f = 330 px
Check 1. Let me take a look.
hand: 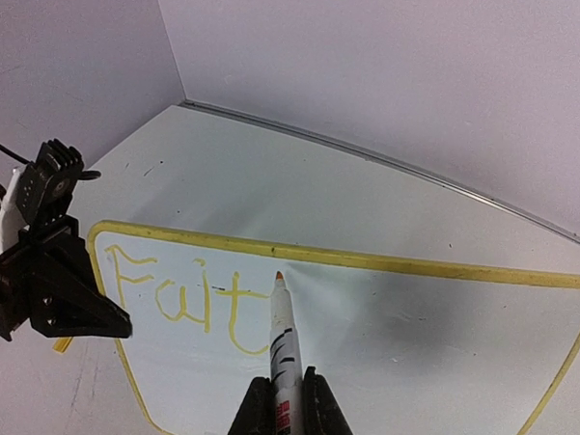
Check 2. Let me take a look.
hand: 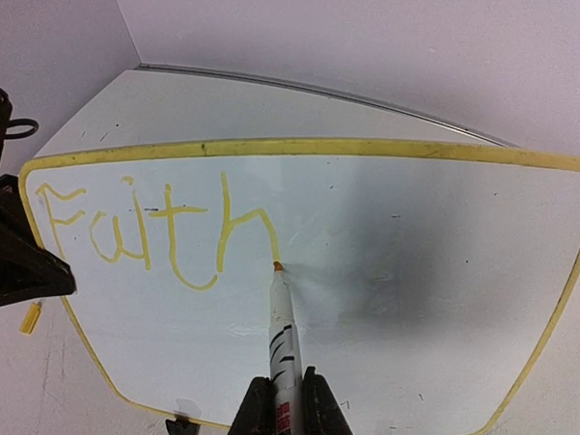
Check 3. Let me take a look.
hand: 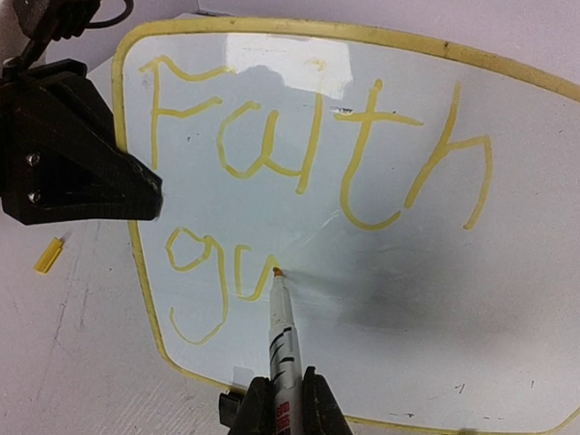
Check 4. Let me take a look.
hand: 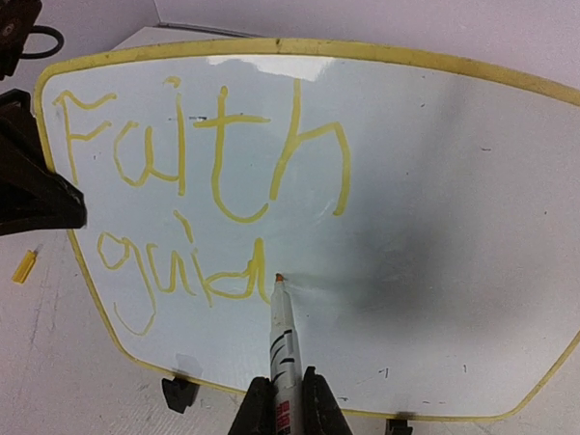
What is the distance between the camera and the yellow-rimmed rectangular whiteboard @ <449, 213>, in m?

0.122 m

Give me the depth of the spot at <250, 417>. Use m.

0.066 m

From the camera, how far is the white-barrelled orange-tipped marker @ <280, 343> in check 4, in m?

0.105 m

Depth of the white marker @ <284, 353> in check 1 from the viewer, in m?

0.100 m

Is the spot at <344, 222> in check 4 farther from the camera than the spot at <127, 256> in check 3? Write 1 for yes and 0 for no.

0

